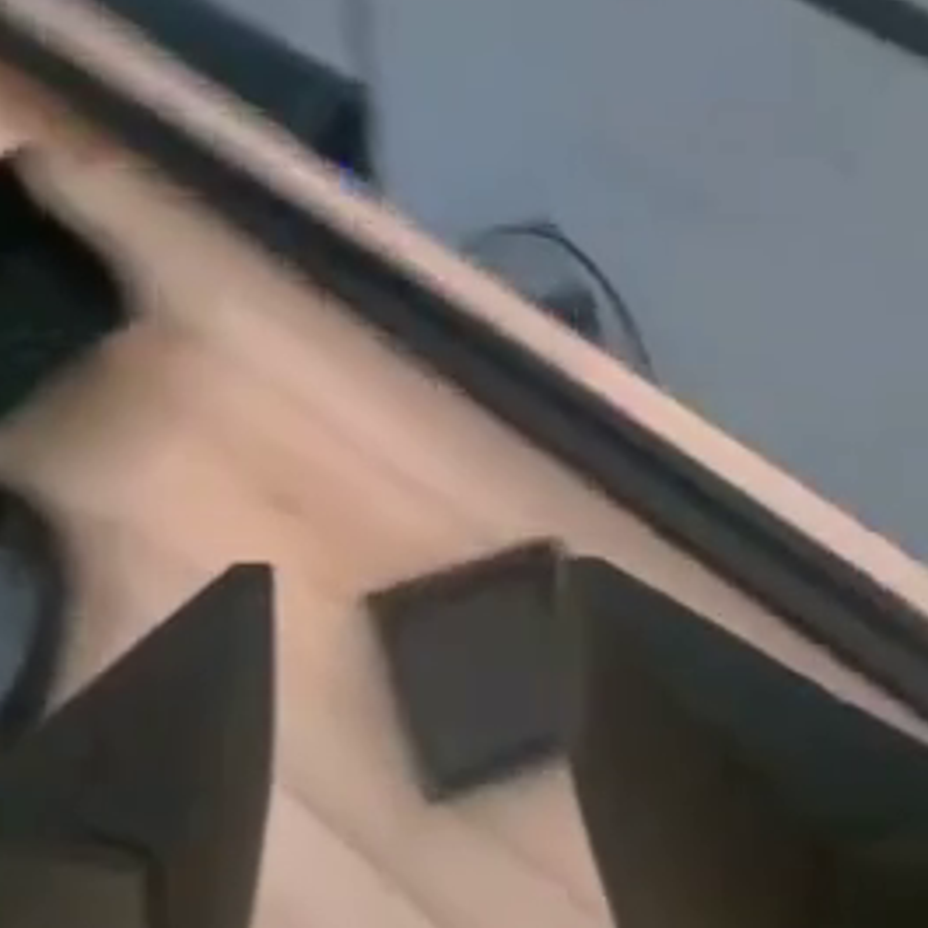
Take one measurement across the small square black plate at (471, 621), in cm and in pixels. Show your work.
Real size ≈ 6.1 cm
Edges: (459, 569), (521, 765)
Size in the image = √((521 - 459)² + (765 - 569)²) = 206 px
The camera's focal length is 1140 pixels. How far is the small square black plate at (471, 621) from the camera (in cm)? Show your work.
Depth = focal length · real size / size in the image = 1140 · 6.1 / 206 = 33.8 cm
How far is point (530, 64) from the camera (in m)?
1.460
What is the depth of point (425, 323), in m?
0.379
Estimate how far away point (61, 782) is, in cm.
6.3
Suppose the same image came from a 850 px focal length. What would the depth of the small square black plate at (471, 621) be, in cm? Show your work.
Depth = focal length · real size / size in the image = 850 · 6.1 / 206 = 25.2 cm
